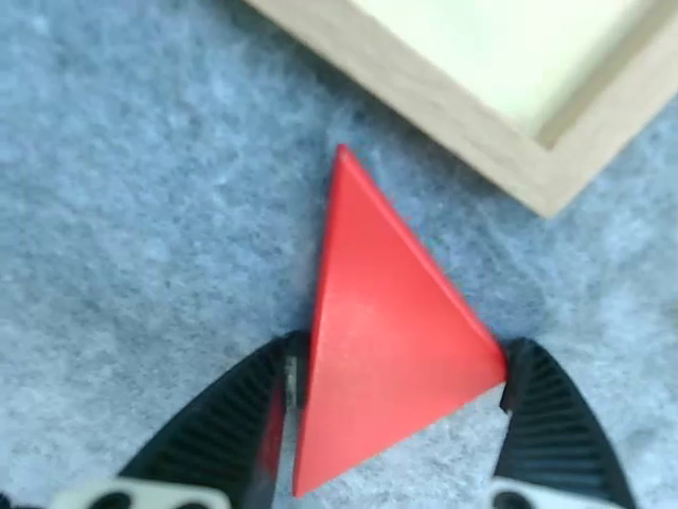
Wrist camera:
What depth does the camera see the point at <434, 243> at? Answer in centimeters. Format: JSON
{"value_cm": 10.2}
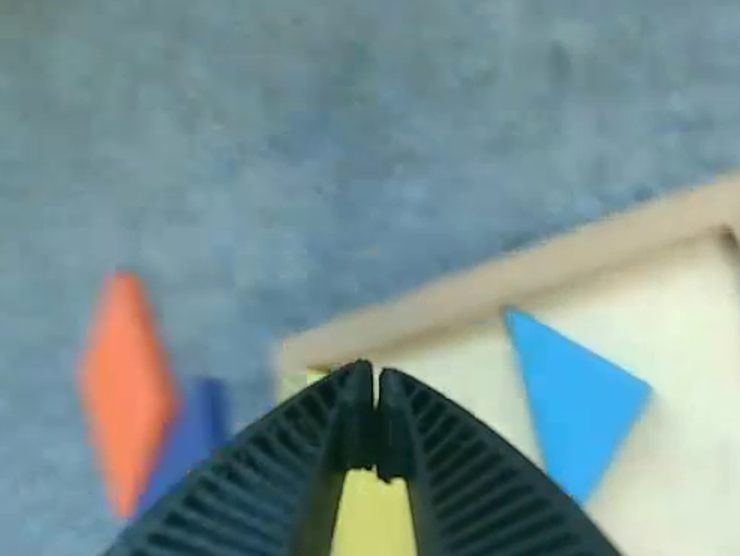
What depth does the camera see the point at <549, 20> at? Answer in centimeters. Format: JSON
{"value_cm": 16.7}
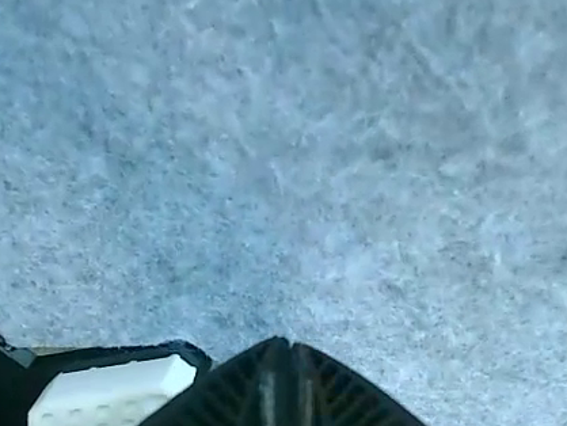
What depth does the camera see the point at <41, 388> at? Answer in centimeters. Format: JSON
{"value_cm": 22.1}
